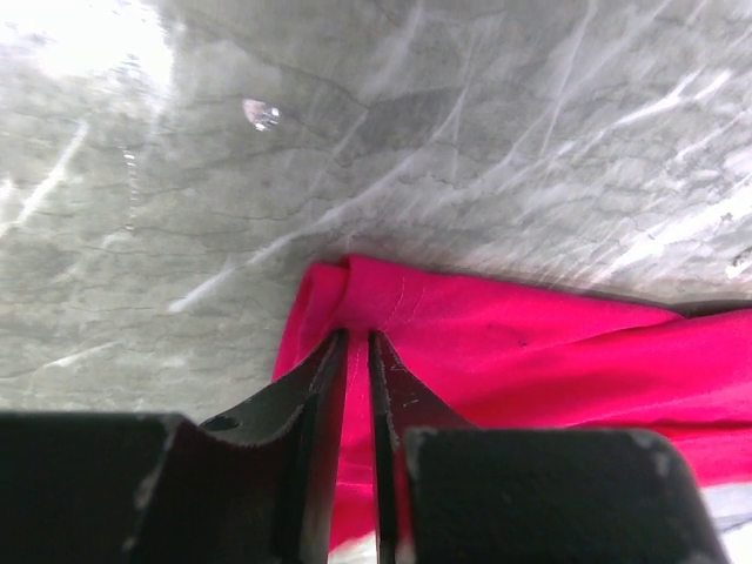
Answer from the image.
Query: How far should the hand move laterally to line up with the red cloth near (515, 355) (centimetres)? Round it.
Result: right: 6
